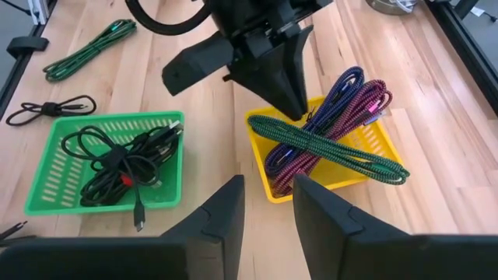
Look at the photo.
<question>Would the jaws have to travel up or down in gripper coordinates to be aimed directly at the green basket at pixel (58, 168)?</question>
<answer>down</answer>
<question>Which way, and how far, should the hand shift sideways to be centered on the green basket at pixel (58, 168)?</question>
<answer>left 226 mm</answer>
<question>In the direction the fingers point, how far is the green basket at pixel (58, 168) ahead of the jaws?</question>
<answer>~159 mm</answer>
